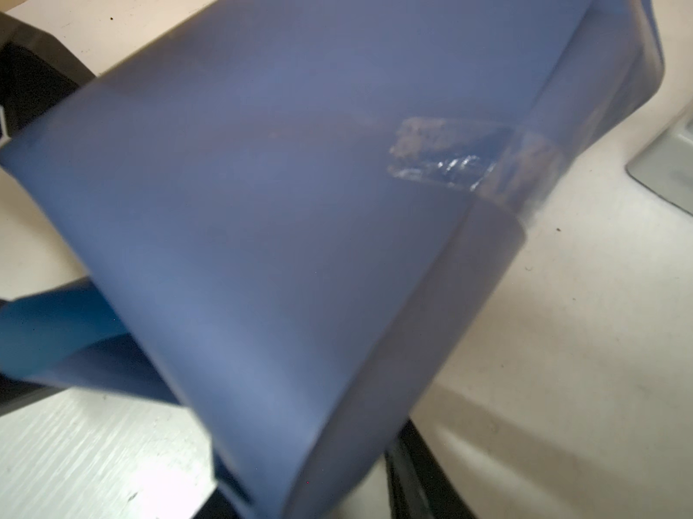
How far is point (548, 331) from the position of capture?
123 millimetres

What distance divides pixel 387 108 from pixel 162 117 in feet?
0.189

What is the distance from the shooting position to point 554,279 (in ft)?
0.432

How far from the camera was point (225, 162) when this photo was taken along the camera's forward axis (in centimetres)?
6.4

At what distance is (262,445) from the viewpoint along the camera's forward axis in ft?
0.188

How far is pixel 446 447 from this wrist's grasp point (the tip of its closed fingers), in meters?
0.045

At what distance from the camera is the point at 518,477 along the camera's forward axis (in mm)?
103

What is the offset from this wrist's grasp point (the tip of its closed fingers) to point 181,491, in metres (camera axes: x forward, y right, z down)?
(0.009, -0.056, 0.031)

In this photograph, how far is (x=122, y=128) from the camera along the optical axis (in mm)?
71

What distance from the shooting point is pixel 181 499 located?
10.4 cm

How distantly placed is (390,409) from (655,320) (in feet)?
0.404

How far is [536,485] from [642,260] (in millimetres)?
99

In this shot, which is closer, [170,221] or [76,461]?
[170,221]

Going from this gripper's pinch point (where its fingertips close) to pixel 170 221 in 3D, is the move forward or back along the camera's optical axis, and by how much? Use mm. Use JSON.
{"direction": "back", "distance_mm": 37}

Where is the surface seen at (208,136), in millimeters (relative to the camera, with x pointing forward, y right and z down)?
(68, -33, -28)

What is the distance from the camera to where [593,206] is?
0.146m

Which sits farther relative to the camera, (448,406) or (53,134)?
(448,406)

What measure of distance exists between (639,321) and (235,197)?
0.155 meters

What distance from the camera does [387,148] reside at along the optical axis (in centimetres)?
6.5

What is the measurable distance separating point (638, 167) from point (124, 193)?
206 mm

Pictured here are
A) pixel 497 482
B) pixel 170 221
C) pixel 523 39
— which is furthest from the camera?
pixel 497 482

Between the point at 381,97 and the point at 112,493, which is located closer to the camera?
the point at 381,97

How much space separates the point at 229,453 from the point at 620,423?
129 mm

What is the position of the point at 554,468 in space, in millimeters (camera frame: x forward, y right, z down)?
(104, 69, 66)

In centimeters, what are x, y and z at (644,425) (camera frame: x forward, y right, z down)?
(10.8, 10.2, 5.3)

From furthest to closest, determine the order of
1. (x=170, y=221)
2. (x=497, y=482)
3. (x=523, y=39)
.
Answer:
(x=497, y=482)
(x=523, y=39)
(x=170, y=221)

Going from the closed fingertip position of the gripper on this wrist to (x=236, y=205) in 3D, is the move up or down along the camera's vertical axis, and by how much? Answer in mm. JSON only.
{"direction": "up", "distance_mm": 60}
